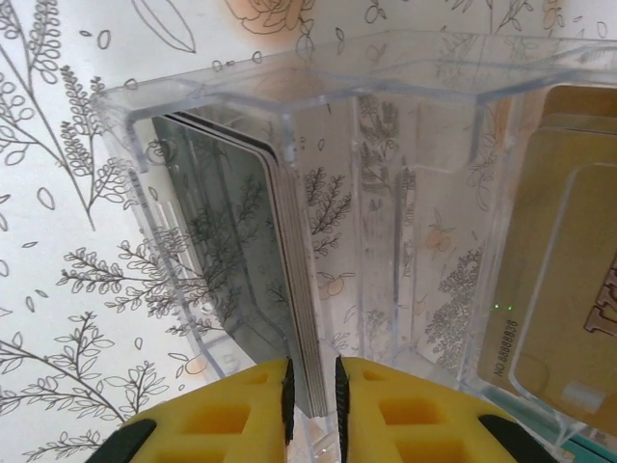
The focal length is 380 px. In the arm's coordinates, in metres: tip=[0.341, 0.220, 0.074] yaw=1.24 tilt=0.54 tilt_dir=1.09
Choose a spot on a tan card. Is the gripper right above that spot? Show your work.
Tan card: pixel (569, 271)
Where the gripper would land: (304, 358)
Gap right in the picture ≈ 0.055 m
Gap up in the picture ≈ 0.024 m
Picture right, in the arm's axes = (cos(yaw), sin(yaw)) = (cos(1.24), sin(1.24)) = (0.325, 0.946)
Picture up, in the arm's axes = (-sin(yaw), cos(yaw)) = (-0.946, 0.325)
Move = gap right * picture right + gap up * picture up = 0.055 * (0.325, 0.946) + 0.024 * (-0.946, 0.325) = (-0.005, 0.060) m
New position = tip + move = (0.341, 0.220) + (-0.005, 0.060) = (0.336, 0.280) m
Distance to move = sqrt((-0.005)^2 + 0.060^2) = 0.060 m
Lined up (within 0.02 m)? 0.060 >= 0.02, so no
